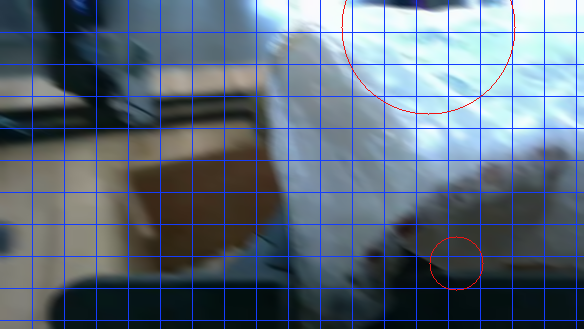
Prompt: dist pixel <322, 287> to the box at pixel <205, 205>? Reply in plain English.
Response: My estimate is 10.3in.

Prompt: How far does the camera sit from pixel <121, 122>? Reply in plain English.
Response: 20.0in.

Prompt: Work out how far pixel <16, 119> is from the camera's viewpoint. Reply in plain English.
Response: Roughly 18.4in.

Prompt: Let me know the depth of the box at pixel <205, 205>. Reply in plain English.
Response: Depth: 12.0in.

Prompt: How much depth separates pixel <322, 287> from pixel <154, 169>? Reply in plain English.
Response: Just about 7.7in.

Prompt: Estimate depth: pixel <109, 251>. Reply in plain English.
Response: The camera is 15.8in from pixel <109, 251>.

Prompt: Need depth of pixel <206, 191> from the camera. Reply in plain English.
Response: Its depth is about 11.5in.

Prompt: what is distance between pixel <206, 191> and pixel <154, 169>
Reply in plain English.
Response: Just about 2.2in.

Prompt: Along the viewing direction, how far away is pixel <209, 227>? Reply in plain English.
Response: That's 12.8in.

